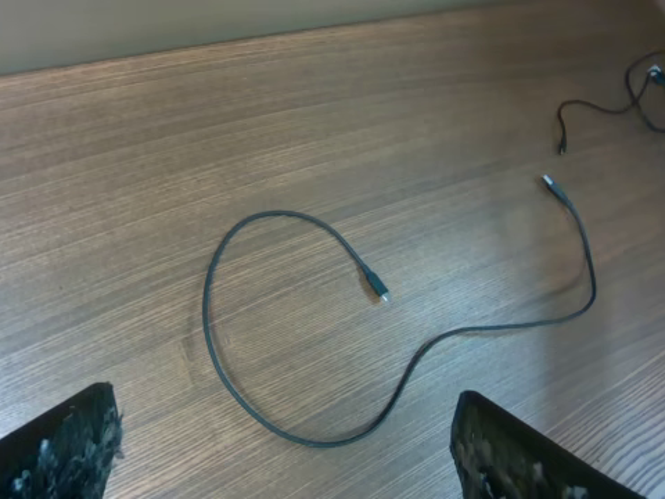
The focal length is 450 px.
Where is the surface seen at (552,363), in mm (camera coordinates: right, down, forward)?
(230, 121, 494)

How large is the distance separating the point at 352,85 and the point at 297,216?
7.43 inches

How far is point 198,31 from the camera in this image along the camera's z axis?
46.5 centimetres

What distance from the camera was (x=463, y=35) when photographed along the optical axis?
0.628 meters

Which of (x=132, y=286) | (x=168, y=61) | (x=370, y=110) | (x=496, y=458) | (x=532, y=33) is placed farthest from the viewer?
(x=532, y=33)

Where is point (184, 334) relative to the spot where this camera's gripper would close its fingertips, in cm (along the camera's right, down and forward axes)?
(-11.4, 3.8, 27.2)

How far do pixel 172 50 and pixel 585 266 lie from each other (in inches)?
20.86

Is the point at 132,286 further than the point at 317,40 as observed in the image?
No

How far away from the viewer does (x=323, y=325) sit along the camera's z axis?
0.414m

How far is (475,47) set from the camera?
628 millimetres

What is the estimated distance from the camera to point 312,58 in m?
0.518

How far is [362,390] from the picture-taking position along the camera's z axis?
40.8cm

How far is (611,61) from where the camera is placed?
735 millimetres

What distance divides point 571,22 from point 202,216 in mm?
671

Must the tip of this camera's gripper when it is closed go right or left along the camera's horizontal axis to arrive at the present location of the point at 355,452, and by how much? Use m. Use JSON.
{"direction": "right", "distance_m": 0.029}

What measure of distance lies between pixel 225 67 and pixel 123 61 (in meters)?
0.102

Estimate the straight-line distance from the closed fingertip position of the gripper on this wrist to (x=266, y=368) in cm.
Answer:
30.0

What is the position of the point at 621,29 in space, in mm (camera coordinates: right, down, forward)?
(472, -360, 777)

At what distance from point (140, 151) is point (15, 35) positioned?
14.3 cm

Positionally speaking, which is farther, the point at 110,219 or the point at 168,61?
the point at 168,61

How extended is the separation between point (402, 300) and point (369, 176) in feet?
0.449

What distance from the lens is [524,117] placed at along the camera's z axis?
0.614 metres

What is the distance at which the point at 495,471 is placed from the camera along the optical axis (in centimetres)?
8.0

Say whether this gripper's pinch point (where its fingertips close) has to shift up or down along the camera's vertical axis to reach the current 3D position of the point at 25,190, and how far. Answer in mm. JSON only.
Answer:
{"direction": "up", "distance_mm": 84}

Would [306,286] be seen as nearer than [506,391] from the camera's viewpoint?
Yes

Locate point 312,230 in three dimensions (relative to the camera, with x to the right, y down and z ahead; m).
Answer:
(-0.021, -0.018, 0.443)

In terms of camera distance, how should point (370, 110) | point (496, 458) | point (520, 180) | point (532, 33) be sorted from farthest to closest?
point (532, 33), point (520, 180), point (370, 110), point (496, 458)
